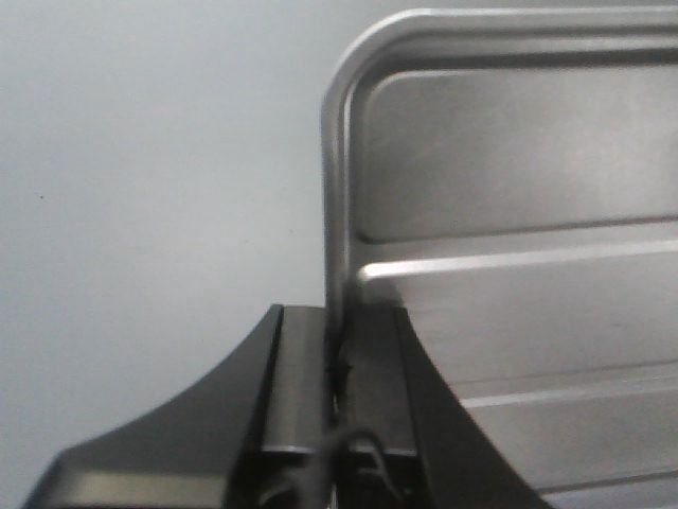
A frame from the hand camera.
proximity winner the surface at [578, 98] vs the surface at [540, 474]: the surface at [578, 98]
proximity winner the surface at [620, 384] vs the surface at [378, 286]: the surface at [378, 286]
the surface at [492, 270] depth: 4.8 inches
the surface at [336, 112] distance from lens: 4.1 inches
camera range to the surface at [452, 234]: 4.8 inches
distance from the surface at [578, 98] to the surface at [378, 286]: 2.4 inches
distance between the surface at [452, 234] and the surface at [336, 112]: 1.6 inches
